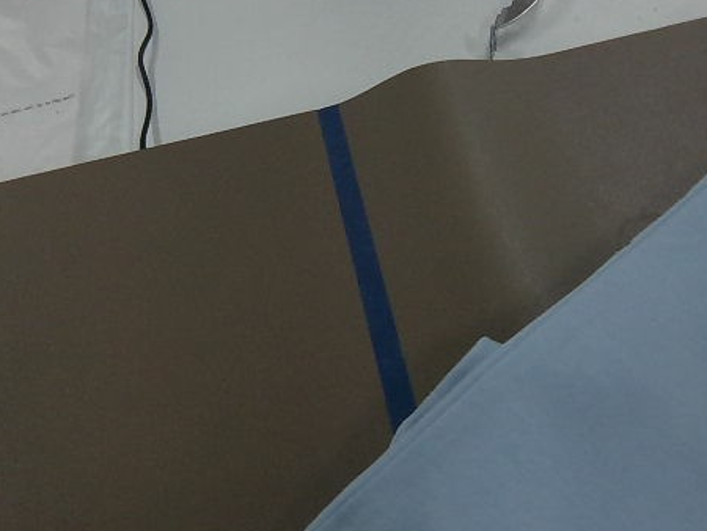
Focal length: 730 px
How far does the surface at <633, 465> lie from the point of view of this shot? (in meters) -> The surface at <633, 465> sits about 0.235 m away.
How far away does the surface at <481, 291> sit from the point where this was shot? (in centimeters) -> It's 27.6 cm away.
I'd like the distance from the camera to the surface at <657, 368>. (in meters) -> The surface at <657, 368> sits about 0.248 m away.
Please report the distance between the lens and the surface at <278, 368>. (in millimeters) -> Around 270 mm.
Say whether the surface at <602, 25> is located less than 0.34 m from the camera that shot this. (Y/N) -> N
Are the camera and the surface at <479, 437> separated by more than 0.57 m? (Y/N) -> N
